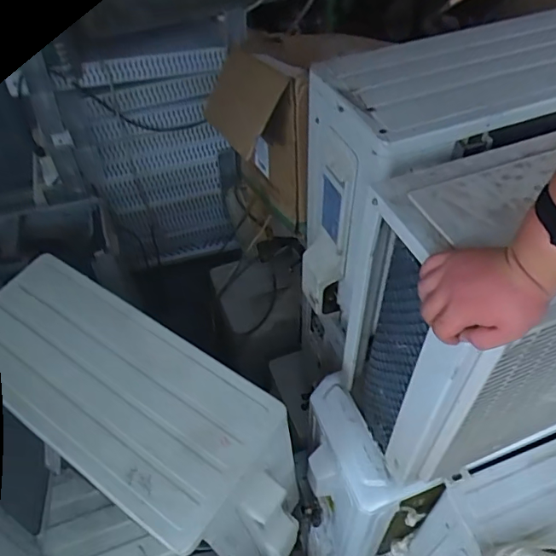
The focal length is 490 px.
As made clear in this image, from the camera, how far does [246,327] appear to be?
1620 mm

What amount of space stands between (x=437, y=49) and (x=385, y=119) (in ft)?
0.83

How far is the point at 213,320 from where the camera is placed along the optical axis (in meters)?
1.73

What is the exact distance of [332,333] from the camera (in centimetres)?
110.8

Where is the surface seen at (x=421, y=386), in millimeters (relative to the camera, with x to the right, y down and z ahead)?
(199, 151, 686)

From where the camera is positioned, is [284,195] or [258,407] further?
[284,195]

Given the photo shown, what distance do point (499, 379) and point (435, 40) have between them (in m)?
0.62

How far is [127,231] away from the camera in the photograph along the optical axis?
180.1 centimetres

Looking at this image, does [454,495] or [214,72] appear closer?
[454,495]

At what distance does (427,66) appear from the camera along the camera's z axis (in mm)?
827

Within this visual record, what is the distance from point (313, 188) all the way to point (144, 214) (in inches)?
38.83

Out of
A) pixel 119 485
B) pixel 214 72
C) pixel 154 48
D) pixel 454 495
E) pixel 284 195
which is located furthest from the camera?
pixel 154 48

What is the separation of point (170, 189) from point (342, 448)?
1.14 m

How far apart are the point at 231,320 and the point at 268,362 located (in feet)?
0.67

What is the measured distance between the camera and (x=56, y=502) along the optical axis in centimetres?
123.5

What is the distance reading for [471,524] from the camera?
0.86 m

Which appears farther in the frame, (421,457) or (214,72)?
(214,72)

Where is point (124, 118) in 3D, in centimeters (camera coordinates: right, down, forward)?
(-47.5, -49.4, 153.6)

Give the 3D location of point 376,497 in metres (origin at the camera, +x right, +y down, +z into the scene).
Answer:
(0.180, 0.401, 0.904)

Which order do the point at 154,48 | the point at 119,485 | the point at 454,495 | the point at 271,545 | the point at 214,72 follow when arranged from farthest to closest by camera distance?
the point at 154,48, the point at 214,72, the point at 271,545, the point at 454,495, the point at 119,485

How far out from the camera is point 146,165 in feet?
5.45

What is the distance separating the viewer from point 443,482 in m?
0.91

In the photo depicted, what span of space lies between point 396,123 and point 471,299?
0.33m
